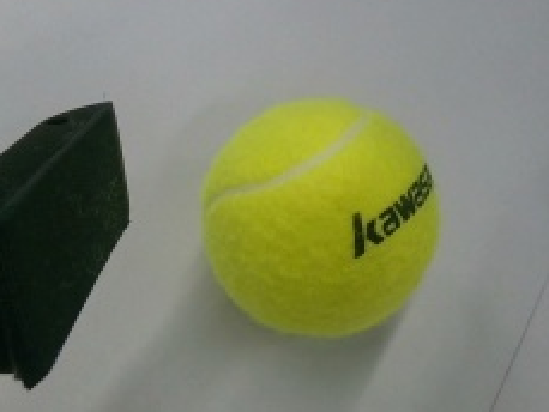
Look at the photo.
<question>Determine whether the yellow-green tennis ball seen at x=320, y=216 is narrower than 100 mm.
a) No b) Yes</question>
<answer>b</answer>
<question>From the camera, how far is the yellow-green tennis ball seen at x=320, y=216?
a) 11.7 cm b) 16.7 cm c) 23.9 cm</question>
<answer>a</answer>
